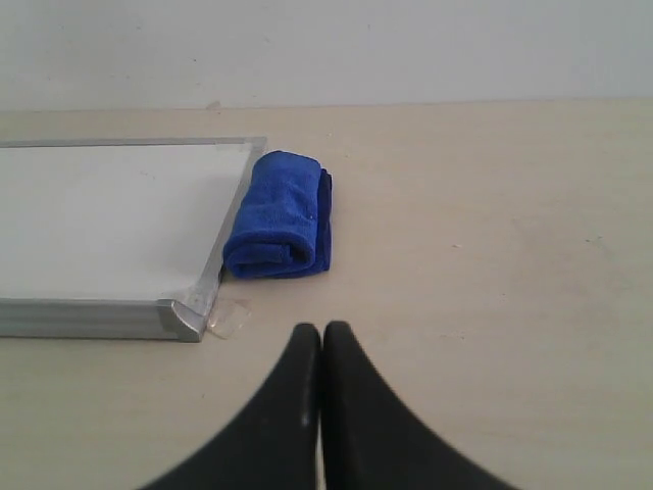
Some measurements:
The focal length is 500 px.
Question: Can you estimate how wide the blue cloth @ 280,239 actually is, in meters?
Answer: That'd be about 0.079 m.

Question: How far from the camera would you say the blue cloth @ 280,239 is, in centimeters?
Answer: 38.1 cm, roughly.

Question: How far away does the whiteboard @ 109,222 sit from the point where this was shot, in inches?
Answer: 18.5 in from the camera.

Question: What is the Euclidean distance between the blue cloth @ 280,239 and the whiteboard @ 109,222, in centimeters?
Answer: roughly 18.9 cm

